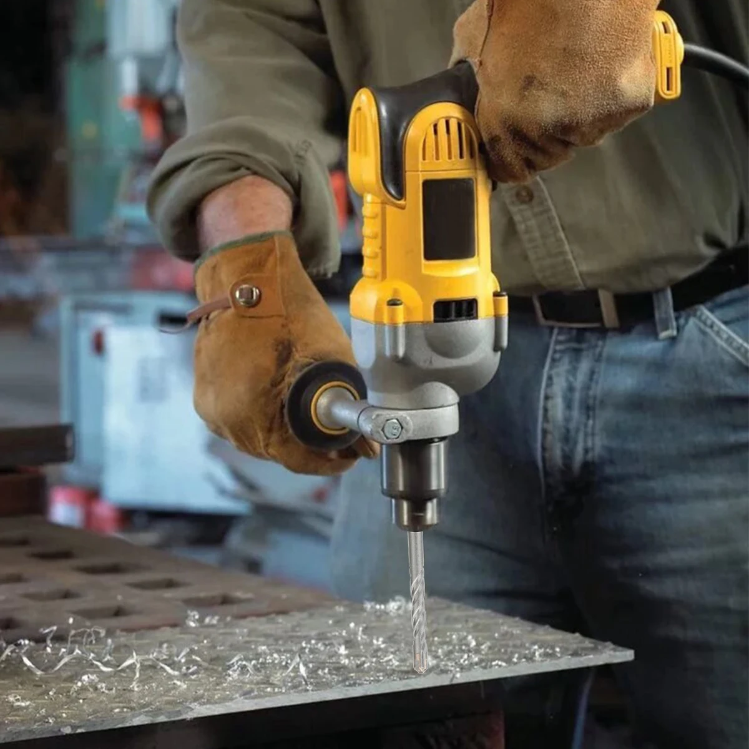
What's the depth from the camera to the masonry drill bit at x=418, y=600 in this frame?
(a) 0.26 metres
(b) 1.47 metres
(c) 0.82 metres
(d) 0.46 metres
b
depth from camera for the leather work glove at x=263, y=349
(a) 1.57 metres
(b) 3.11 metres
a
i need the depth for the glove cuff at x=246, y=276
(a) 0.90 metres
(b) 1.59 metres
b
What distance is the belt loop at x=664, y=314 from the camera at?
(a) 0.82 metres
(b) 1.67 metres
b
